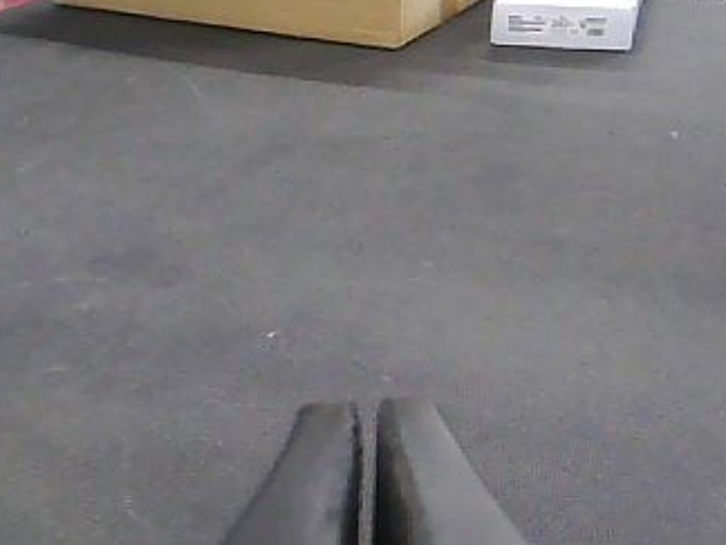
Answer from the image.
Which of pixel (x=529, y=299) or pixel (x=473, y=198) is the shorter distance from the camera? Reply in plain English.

Looking at pixel (x=529, y=299) and pixel (x=473, y=198), what sits nearer the lens is pixel (x=529, y=299).

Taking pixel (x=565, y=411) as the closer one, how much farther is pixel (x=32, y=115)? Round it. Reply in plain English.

Pixel (x=32, y=115) is more remote from the camera than pixel (x=565, y=411) by 40 centimeters.

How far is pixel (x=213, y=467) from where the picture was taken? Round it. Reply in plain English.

The camera's distance to pixel (x=213, y=467) comes out to 52 centimeters.

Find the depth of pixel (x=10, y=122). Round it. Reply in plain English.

As far as I can tell, pixel (x=10, y=122) is 95 centimeters from the camera.

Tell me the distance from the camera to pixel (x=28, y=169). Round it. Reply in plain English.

From the viewpoint of this photo, pixel (x=28, y=169) is 85 centimeters away.

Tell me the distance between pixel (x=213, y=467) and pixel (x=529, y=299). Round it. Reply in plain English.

Pixel (x=529, y=299) lies at a distance from pixel (x=213, y=467) of about 23 centimeters.

